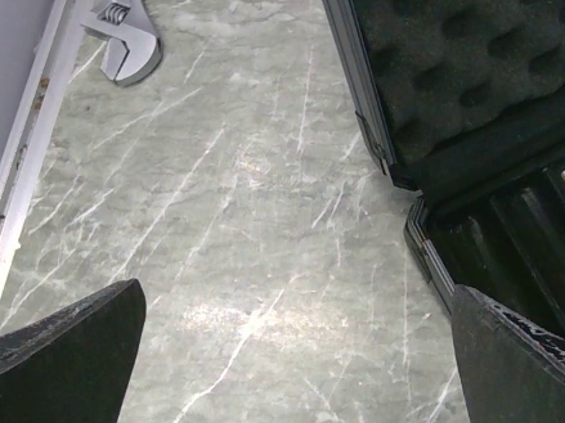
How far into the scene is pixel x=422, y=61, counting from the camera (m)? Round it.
The camera is 0.31 m from pixel x=422, y=61.
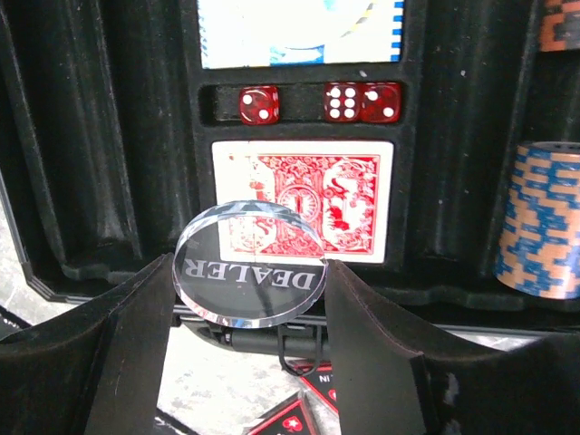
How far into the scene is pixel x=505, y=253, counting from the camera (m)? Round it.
The camera is 0.20 m from pixel x=505, y=253.
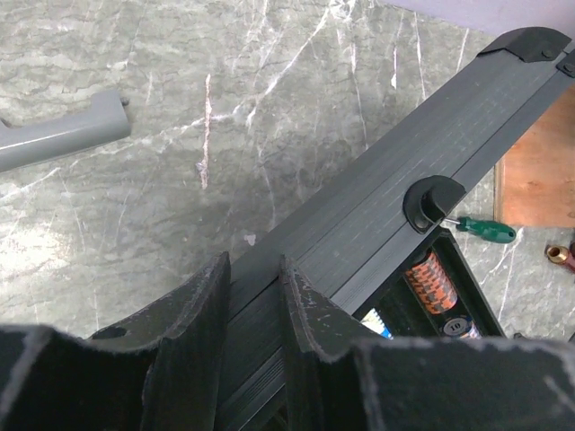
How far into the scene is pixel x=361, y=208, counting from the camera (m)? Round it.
The camera is 0.17 m from pixel x=361, y=208.
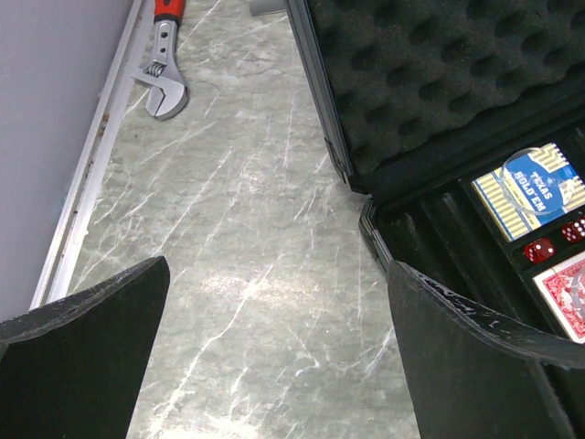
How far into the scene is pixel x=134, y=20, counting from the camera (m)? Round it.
The camera is 0.49 m from pixel x=134, y=20.
